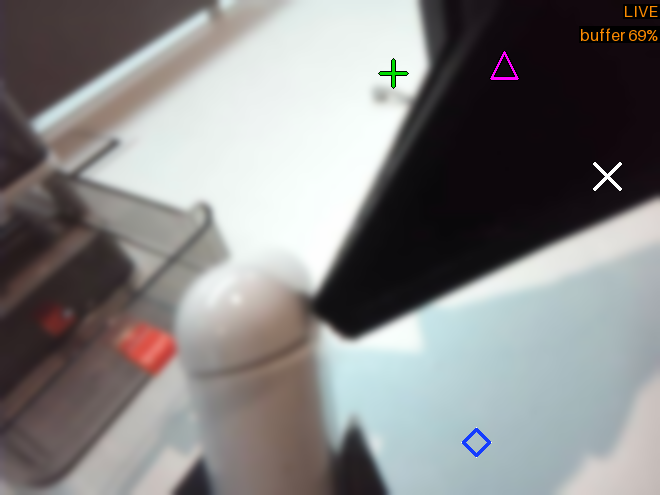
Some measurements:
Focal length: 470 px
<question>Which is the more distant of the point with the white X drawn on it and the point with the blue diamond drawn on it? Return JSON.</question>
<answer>{"answer": "point with the blue diamond drawn on it"}</answer>
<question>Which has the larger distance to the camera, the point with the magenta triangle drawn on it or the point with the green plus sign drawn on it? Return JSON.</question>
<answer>{"answer": "point with the green plus sign drawn on it"}</answer>
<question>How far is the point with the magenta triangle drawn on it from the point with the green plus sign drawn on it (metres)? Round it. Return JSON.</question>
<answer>{"answer_m": 0.44}</answer>
